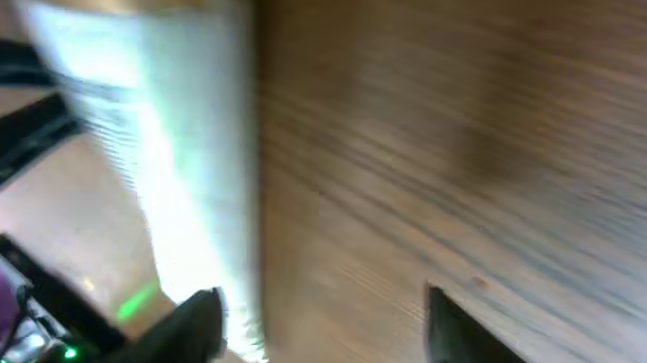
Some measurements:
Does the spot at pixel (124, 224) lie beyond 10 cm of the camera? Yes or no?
Yes.
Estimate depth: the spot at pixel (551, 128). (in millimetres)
80
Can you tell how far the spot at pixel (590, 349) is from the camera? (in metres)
0.101
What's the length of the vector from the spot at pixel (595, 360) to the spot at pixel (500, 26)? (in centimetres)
9.3
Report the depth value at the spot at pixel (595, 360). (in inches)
4.0
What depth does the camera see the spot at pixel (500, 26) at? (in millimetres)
76
